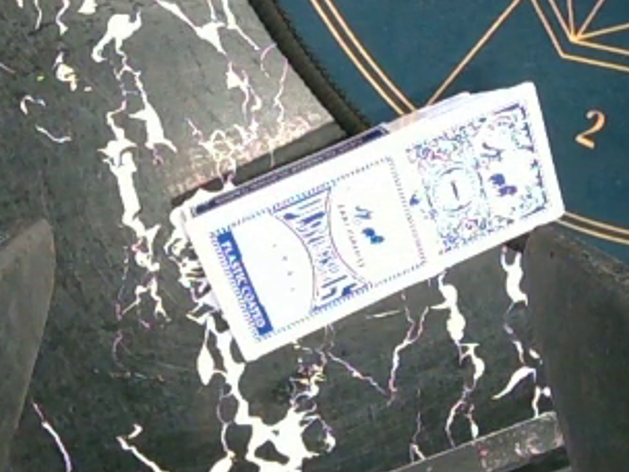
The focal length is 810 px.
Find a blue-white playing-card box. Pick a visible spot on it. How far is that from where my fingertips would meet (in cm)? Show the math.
Where the fingertips would meet: pixel (286, 244), depth ≈ 14.9 cm
Blue-white playing-card box: pixel (301, 247), depth ≈ 32.1 cm
Ahead = object depth - fingertip depth = 32.1 - 14.9 = 17.2 cm
Right of the fingertips ≈ 0.3 cm
Down from the fingertips ≈ 2.2 cm
Straight-line distance = sqrt(ahead^2 + right^2 + down^2) = sqrt(17.2^2 + 0.3^2 + 2.2^2) = 17.3 cm
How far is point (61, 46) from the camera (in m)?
0.30
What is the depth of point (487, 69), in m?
0.35
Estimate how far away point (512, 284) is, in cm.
37.7
